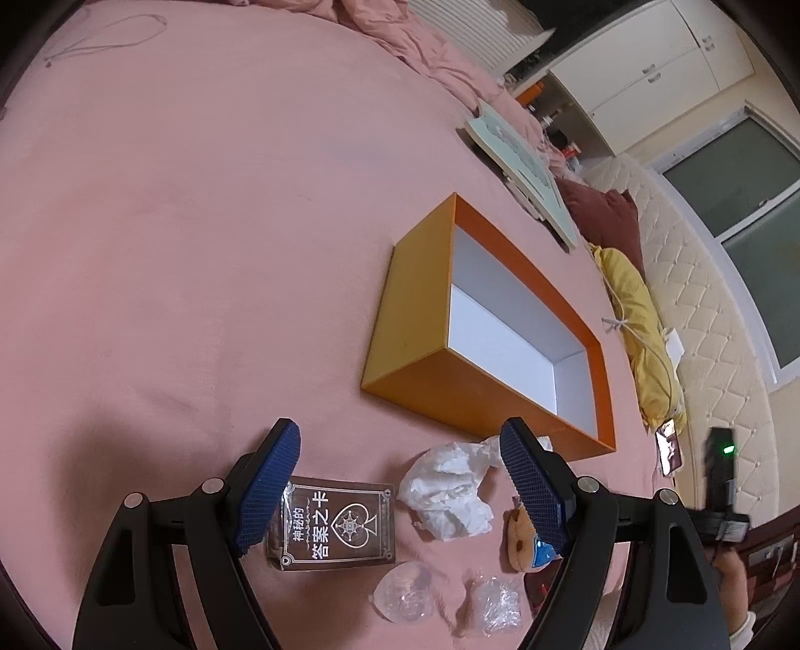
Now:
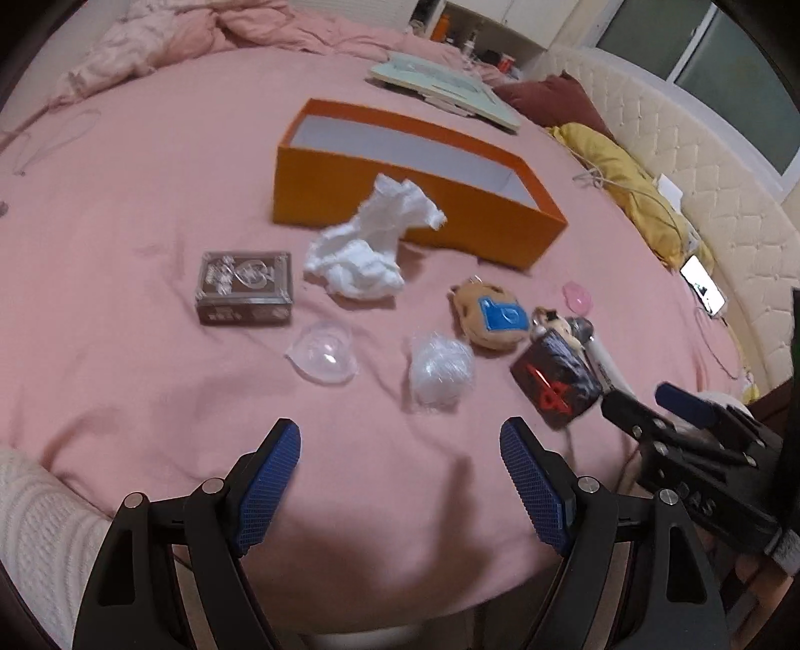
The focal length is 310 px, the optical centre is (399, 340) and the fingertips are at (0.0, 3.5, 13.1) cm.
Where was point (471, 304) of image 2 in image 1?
[528, 542]
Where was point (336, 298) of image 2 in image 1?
[422, 533]
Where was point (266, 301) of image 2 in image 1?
[365, 558]
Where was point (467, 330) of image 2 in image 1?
[515, 561]
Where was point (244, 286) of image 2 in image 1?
[343, 544]
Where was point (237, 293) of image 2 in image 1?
[334, 554]
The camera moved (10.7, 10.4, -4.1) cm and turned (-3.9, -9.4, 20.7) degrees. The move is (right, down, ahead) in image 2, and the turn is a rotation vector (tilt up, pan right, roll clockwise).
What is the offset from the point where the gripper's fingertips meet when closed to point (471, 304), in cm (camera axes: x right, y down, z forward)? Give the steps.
Match in image 1: (528, 542)
Lens distortion: too large to triangulate
Depth by eye ~ 19.1 cm
Right of the camera = (x - centre x) * depth / focal length = (471 - 399) * 19.1 / 310 = 4.4 cm
Down from the camera = (y - centre y) * depth / focal length = (304 - 340) * 19.1 / 310 = -2.2 cm
From the fingertips = (right, down, depth) - fingertips = (4.4, -2.2, 19.1) - (0.0, 3.5, 13.1) = (4.4, -5.7, 6.0) cm
Would closing now pinch that exact spot? no
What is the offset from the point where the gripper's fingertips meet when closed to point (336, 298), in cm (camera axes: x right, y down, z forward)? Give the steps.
Match in image 1: (422, 533)
Lens distortion: noticeable, but triangulation still works here
Without the rotation = (422, 533) rotated by (3.9, 9.4, -20.7) degrees = (536, 483)
Parallax in x = 536 - 336 = 200 px
Pixels from centre = 536 - 399 = 137 px
Depth = (focal length * move right - pixels from centre * move ahead) / parallax = (310 * 10.7 - 137 * (-4.1)) / 200 = (3317 - (-561.7)) / 200 = 3878.7 / 200 = 19.4 cm
Right of the camera = (x - centre x) * depth / focal length = (336 - 399) * 19.4 / 310 = -3.9 cm
Down from the camera = (y - centre y) * depth / focal length = (298 - 340) * 19.4 / 310 = -2.6 cm
From the fingertips = (right, down, depth) - fingertips = (-3.9, -2.6, 19.4) - (0.0, 3.5, 13.1) = (-3.9, -6.1, 6.3) cm
Would closing now pinch that exact spot? no
